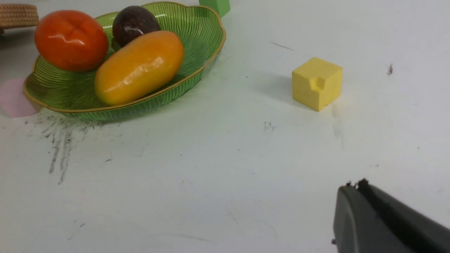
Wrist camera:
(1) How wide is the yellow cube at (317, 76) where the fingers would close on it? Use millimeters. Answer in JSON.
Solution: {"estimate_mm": 54}
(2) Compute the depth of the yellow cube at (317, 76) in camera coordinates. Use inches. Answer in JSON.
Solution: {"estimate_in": 11.8}
